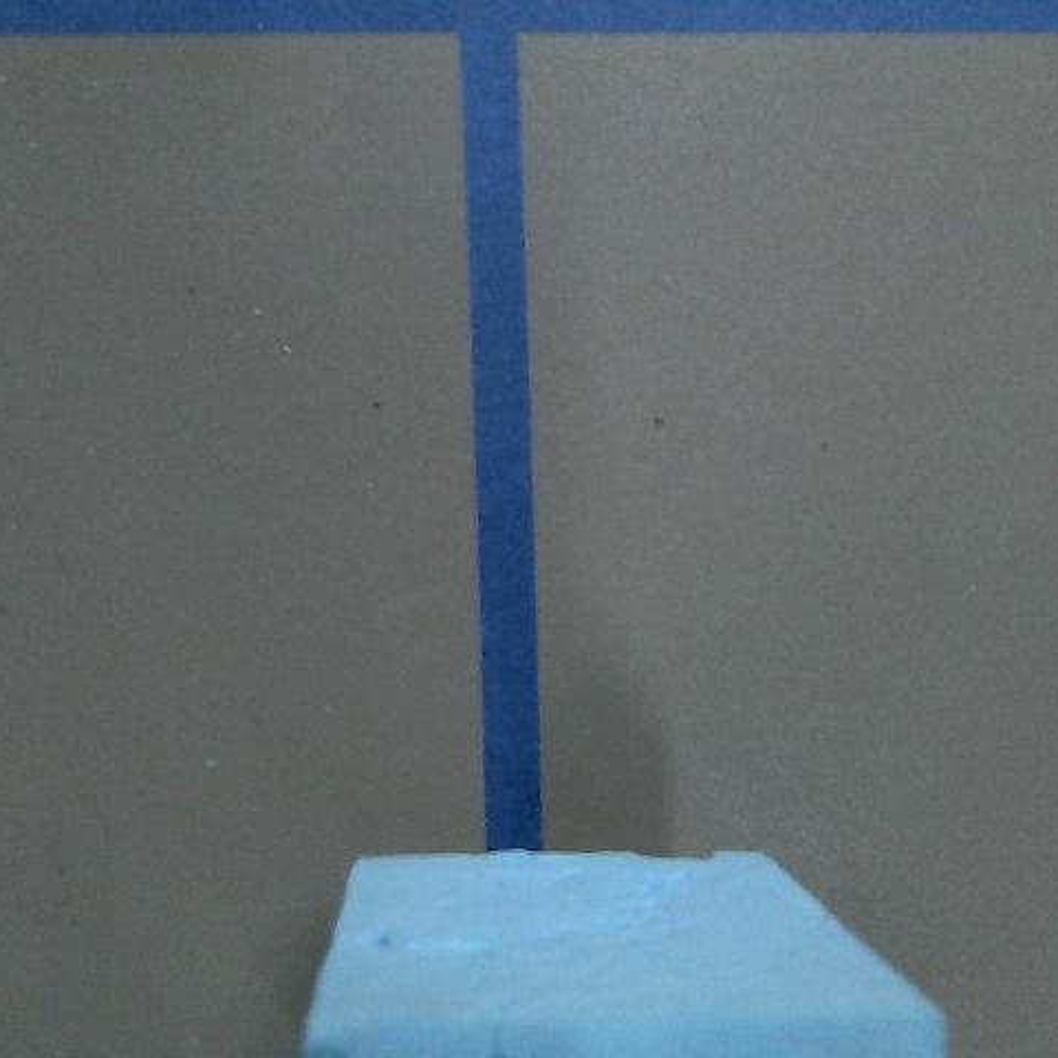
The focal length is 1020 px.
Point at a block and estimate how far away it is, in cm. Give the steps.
Location: (501, 953)
Edges: (329, 955), (876, 955)
Span in pixels = 876 - 329 = 547 px
Real span ~ 6.5 cm
Depth = focal length * real span / span in pixels = 1020 * 6.5 / 547 = 12.1 cm
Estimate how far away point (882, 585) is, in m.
0.18
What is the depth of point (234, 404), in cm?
17.2
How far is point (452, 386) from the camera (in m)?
0.17
